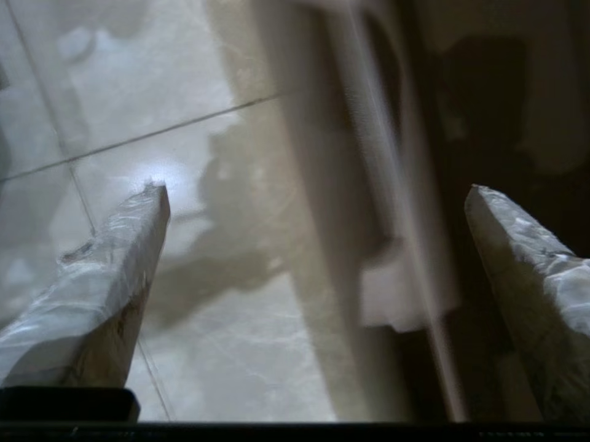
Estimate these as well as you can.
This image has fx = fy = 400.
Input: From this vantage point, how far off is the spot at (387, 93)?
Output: 473 mm
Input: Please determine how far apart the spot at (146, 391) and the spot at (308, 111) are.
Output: 448 mm
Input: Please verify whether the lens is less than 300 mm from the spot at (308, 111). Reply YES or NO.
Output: NO
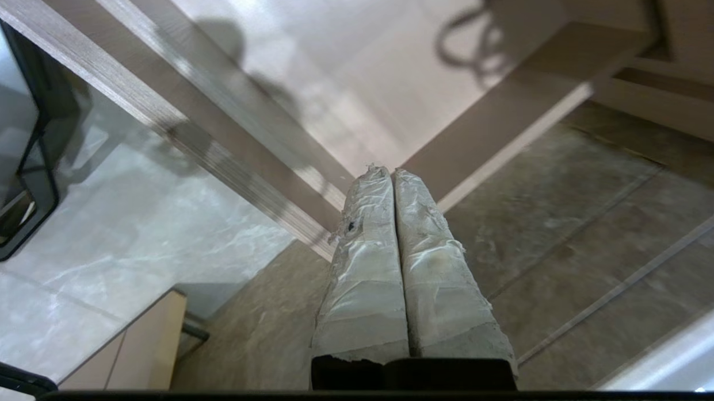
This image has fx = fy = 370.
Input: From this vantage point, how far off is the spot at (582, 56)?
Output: 437 mm
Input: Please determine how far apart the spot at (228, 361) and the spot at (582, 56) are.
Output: 794 mm
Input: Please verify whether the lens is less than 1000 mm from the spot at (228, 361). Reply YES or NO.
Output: YES
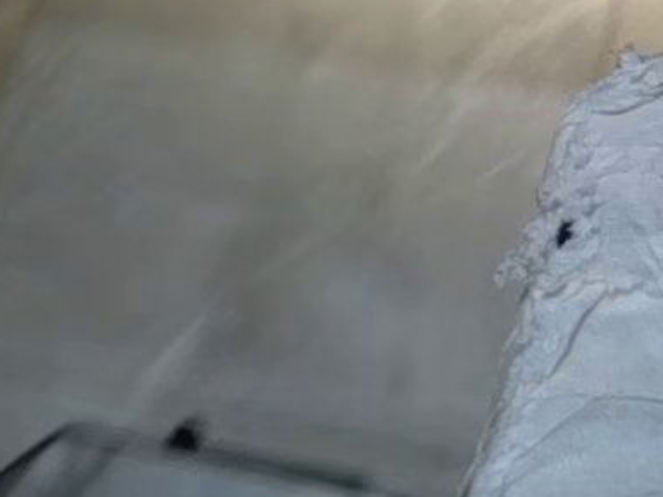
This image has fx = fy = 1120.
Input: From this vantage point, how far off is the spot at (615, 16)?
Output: 960 mm
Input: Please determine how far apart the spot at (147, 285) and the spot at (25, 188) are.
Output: 164 mm
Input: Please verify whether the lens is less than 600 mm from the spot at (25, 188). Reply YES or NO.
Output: NO
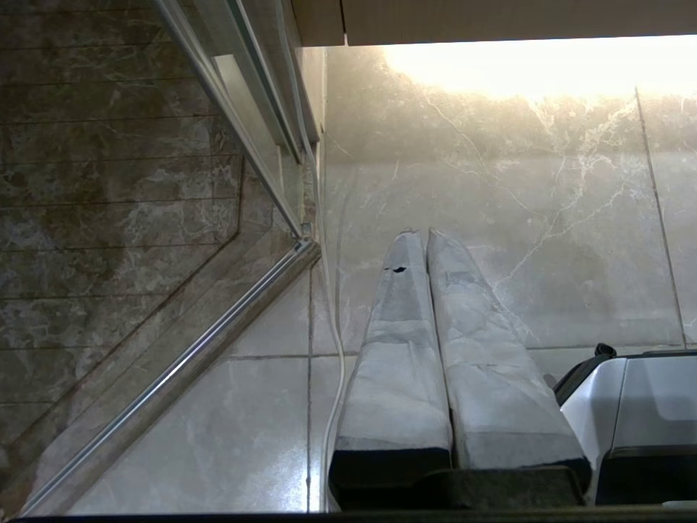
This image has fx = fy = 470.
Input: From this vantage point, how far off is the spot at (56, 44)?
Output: 927 mm
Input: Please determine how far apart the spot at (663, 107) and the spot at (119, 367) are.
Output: 1013 mm
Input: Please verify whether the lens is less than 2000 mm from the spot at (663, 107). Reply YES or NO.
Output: YES
